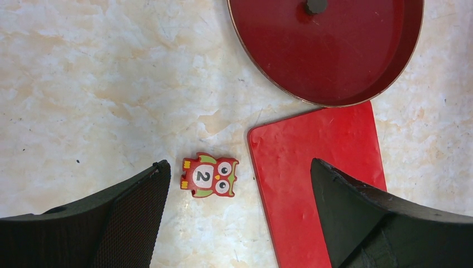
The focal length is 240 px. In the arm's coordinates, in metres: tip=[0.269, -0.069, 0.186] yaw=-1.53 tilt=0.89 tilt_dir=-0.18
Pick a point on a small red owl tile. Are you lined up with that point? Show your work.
Small red owl tile: pixel (209, 178)
Going straight down, the gripper lands at: (206, 148)
Offset right in the picture: about 0.002 m
Offset up in the picture: about -0.036 m
Picture right, in the arm's axes = (cos(yaw), sin(yaw)) = (cos(-1.53), sin(-1.53)) = (0.041, -0.999)
Picture up, in the arm's axes = (-sin(yaw), cos(yaw)) = (0.999, 0.041)
Move = offset right * picture right + offset up * picture up = 0.002 * (0.041, -0.999) + (-0.036) * (0.999, 0.041) = (-0.036, -0.003) m
Target = tip + move = (0.269, -0.069) + (-0.036, -0.003) = (0.233, -0.072) m
Distance to move = sqrt((-0.036)^2 + (-0.003)^2) = 0.036 m
Lined up (within 0.02 m)? 0.036 >= 0.02, so no
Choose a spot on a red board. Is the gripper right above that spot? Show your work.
Red board: pixel (329, 134)
Going straight down, the gripper lands at: (206, 148)
Offset right in the picture: about 0.178 m
Offset up in the picture: about 0.018 m
Picture right, in the arm's axes = (cos(yaw), sin(yaw)) = (cos(-1.53), sin(-1.53)) = (0.041, -0.999)
Picture up, in the arm's axes = (-sin(yaw), cos(yaw)) = (0.999, 0.041)
Move = offset right * picture right + offset up * picture up = 0.178 * (0.041, -0.999) + 0.018 * (0.999, 0.041) = (0.025, -0.177) m
Target = tip + move = (0.269, -0.069) + (0.025, -0.177) = (0.294, -0.246) m
Distance to move = sqrt(0.025^2 + (-0.177)^2) = 0.179 m
Lined up (within 0.02 m)? 0.179 >= 0.02, so no
